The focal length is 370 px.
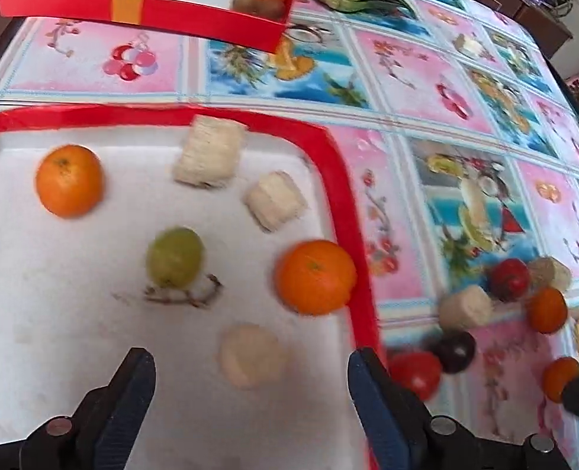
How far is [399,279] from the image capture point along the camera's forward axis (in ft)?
0.69

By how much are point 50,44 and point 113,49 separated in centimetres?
5.5

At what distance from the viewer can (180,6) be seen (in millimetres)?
230

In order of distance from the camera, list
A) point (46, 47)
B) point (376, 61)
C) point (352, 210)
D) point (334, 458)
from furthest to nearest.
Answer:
point (376, 61)
point (46, 47)
point (352, 210)
point (334, 458)

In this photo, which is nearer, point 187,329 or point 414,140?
point 187,329

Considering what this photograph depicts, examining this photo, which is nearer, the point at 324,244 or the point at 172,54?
the point at 324,244

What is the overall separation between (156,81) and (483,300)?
0.25 meters

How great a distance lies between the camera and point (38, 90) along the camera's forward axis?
19.1cm

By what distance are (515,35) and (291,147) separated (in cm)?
60.5

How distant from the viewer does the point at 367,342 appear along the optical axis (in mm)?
162

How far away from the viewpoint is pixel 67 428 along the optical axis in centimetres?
6.2

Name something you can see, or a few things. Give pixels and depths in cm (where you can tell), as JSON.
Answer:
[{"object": "dark plum", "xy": [456, 351], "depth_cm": 17.3}, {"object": "small orange", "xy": [559, 378]}, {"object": "red tomato", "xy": [417, 373], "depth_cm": 15.7}, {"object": "patterned tabletop", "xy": [423, 84], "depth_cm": 31.7}, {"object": "green fruit", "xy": [174, 256], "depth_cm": 14.7}]

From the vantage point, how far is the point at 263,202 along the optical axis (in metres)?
0.18

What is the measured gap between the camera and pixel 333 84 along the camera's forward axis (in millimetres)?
273

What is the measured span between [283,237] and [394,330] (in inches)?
3.20

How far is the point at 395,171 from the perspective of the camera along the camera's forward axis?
9.75 inches

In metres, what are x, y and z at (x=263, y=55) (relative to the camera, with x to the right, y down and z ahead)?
(-0.018, -0.145, 0.269)

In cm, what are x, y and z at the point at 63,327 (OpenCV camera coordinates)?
(-10.1, 4.1, 13.8)
